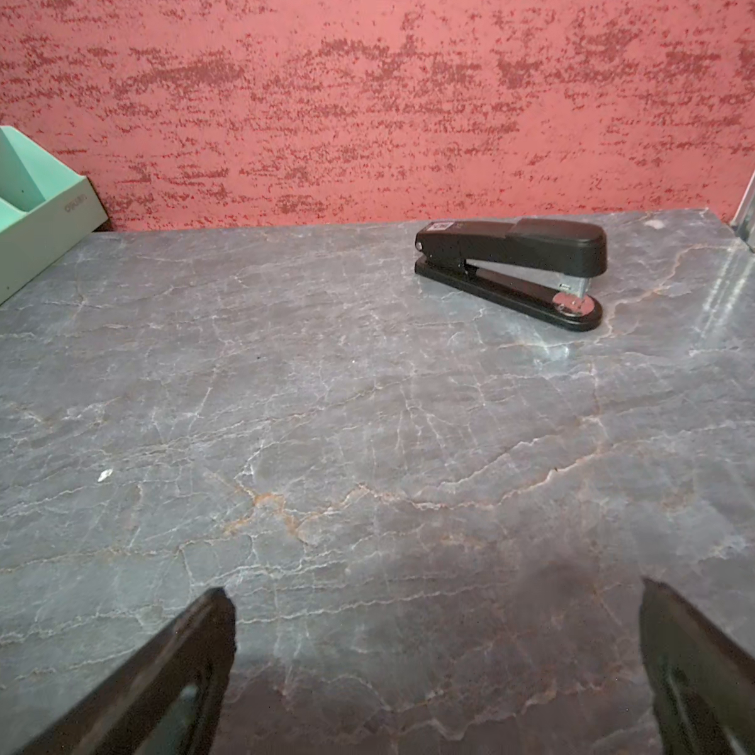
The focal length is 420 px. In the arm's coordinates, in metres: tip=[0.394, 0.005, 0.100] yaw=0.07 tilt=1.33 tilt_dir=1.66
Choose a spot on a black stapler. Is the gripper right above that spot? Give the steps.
Black stapler: at (543, 245)
Spot straight below the gripper: (445, 719)
Gap right in the image: about 0.072 m
Gap up in the image: about 0.222 m
Image right, in the arm's axes = (cos(yaw), sin(yaw)) = (cos(0.07), sin(0.07)) = (0.998, 0.070)
Image up, in the arm's axes = (-sin(yaw), cos(yaw)) = (-0.070, 0.998)
Move = gap right * image right + gap up * image up = 0.072 * (0.998, 0.070) + 0.222 * (-0.070, 0.998) = (0.056, 0.227) m
Goal = tip + move = (0.394, 0.005) + (0.056, 0.227) = (0.450, 0.232) m
Length of the move = sqrt(0.056^2 + 0.227^2) = 0.234 m
Lined up (within 0.02 m)? 0.234 >= 0.02, so no
